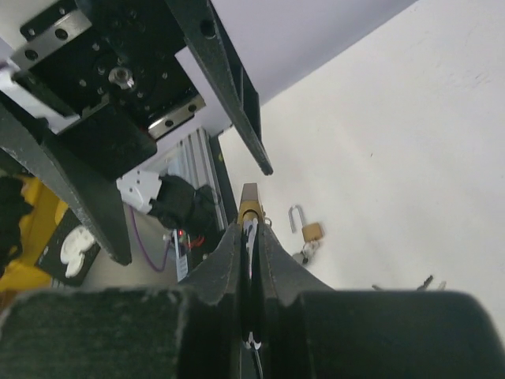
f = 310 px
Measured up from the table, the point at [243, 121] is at 14 inches.
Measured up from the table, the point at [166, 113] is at 14 inches.
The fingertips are 13 inches off the table.
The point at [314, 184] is 0 inches above the table.
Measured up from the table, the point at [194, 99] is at 14 inches.
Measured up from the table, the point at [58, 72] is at 16 inches.
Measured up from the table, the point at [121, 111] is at 15 inches.
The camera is 18 inches above the table.
